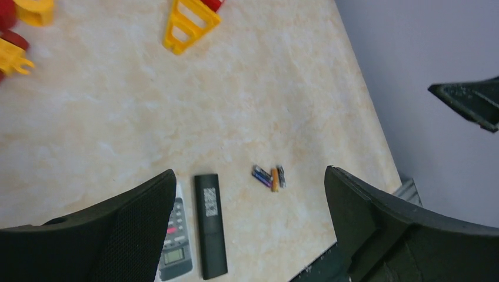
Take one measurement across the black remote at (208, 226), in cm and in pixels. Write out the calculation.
Real size ≈ 3.6 cm
Edge pixels: (198, 227), (222, 225)
Apparent size = √((222 - 198)² + (227 - 225)²) = 24 px
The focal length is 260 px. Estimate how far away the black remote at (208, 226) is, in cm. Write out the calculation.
Depth = focal length × real size / apparent size = 260 × 3.6 / 24 = 39.0 cm
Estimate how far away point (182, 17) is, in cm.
44.3
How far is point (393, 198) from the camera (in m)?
0.097
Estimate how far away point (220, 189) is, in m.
0.420
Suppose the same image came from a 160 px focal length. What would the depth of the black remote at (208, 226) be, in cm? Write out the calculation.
Depth = focal length × real size / apparent size = 160 × 3.6 / 24 = 24.0 cm
